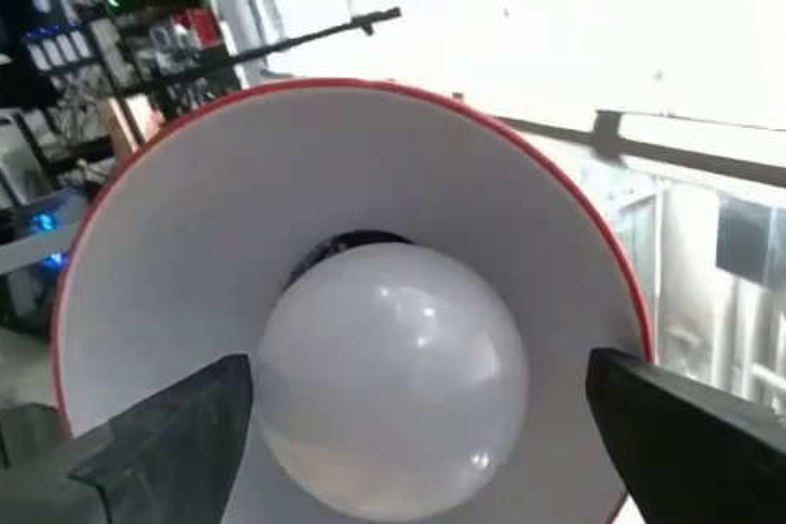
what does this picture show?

a round white bulb inside a wide lampshade, seen up close between two dark gripper fingers.

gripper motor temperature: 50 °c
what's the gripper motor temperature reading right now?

it's reading 50 °c.

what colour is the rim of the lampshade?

the rim is red.

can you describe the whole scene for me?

a gripper's two dark fingers are open on either side of a round bulb set inside a wide, pale shade with a coloured rim. behind it on the left is a cluttered area with dark racks, cables and some blue lights. the right side is very bright, with a long bar running across it.

